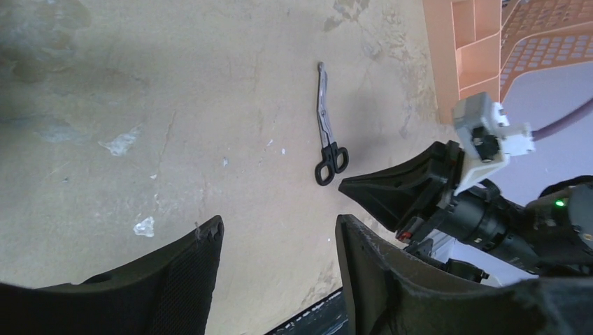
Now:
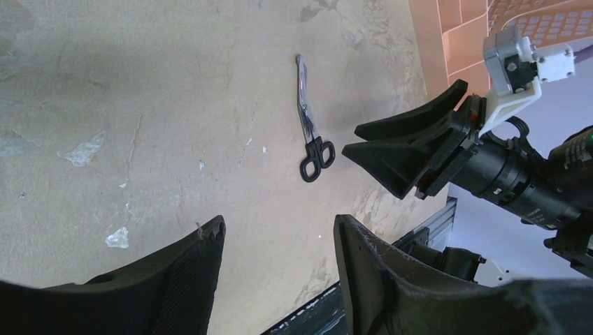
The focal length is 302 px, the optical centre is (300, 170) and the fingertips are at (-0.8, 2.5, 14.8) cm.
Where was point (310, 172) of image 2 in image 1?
[325, 176]
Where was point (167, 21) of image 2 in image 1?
[205, 24]
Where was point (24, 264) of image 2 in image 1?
[61, 244]
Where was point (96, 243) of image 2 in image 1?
[125, 230]
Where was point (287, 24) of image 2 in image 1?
[312, 32]
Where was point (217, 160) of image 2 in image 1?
[239, 158]
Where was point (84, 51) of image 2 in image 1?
[131, 49]
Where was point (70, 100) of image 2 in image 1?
[115, 93]
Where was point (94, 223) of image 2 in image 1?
[125, 211]
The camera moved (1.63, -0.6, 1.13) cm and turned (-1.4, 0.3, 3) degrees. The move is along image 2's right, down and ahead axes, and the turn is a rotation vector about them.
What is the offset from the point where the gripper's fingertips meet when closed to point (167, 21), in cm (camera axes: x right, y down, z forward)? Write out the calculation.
In image 1: (205, 24)
Lens distortion: small
Corrected for the turn = (205, 24) rotated by (1.4, -0.3, -3) degrees = (194, 20)
Parallax in x = 194 - 167 = 27 px
Pixels from centre = 194 - 300 = -106 px
Depth = (focal length * move right - pixels from centre * move ahead) / parallax = (302 * 1.63 - (-106) * 1.13) / 27 = (492.26 - (-119.78)) / 27 = 612.04 / 27 = 22.7 cm
Right of the camera ≈ -10.2 cm
Down from the camera ≈ -11.4 cm
Offset = (right, down, depth) - fingertips = (-10.2, -11.4, 22.7) - (-0.8, 2.5, 14.8) = (-9.4, -13.9, 7.9) cm
Between the fingers? no
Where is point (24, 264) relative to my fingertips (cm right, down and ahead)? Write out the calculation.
In image 1: (61, 244)
Lens distortion: small
Corrected for the turn = (61, 244) rotated by (1.4, -0.3, -3) degrees = (64, 249)
Parallax in x = 64 - 24 = 40 px
Pixels from centre = 64 - 300 = -236 px
Depth = (focal length * move right - pixels from centre * move ahead) / parallax = (302 * 1.63 - (-236) * 1.13) / 40 = (492.26 - (-266.68)) / 40 = 758.94 / 40 = 19.0 cm
Right of the camera ≈ -17.7 cm
Down from the camera ≈ 6.0 cm
Offset = (right, down, depth) - fingertips = (-17.7, 6.0, 19.0) - (-0.8, 2.5, 14.8) = (-16.9, 3.5, 4.2) cm
Between the fingers? no
